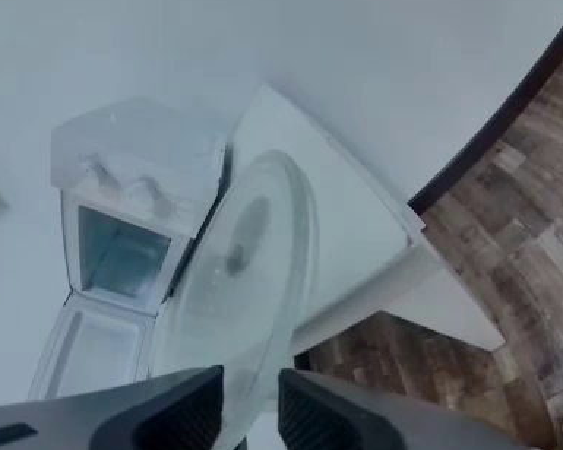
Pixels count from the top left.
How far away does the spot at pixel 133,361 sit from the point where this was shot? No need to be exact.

About 0.37 metres

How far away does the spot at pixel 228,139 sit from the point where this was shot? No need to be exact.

About 0.50 metres

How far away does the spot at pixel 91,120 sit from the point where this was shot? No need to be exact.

About 0.23 metres

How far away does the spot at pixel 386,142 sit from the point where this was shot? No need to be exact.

About 0.64 metres

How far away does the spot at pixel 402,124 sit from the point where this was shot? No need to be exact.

About 0.61 metres

